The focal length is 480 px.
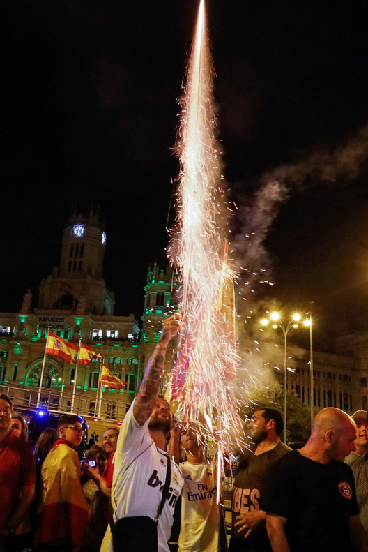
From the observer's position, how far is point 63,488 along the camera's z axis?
475cm

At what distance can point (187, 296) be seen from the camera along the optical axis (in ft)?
36.5

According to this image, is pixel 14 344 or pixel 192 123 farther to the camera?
pixel 14 344

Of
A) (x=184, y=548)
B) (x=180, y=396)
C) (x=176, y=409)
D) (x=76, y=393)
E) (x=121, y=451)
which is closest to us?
(x=121, y=451)

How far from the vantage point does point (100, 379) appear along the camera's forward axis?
33.5 metres

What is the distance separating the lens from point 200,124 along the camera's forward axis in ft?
40.1

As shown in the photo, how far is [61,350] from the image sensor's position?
33.9 metres

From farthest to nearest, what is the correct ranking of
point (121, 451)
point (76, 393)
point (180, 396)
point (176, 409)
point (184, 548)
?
point (76, 393), point (180, 396), point (176, 409), point (184, 548), point (121, 451)

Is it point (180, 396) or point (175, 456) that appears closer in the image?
point (175, 456)

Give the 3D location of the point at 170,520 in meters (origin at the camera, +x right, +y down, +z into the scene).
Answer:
(-0.11, 1.90, 3.64)

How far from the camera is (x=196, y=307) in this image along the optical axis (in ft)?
36.8

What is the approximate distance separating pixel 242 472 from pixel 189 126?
9.53m

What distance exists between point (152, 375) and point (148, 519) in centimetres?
101

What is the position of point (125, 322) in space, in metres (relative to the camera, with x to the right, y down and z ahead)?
(-9.07, 7.11, 73.27)

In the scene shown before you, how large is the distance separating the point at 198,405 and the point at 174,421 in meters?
7.87

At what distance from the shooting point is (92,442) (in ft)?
87.8

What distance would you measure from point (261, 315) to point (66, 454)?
37722mm

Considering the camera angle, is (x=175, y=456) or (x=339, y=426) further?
(x=175, y=456)

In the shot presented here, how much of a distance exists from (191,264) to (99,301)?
68.1 m

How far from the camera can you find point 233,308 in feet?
48.2

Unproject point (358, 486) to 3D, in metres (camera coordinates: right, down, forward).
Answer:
(1.64, 1.97, 4.44)

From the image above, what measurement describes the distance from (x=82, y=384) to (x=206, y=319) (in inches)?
2324

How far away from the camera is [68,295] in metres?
77.8
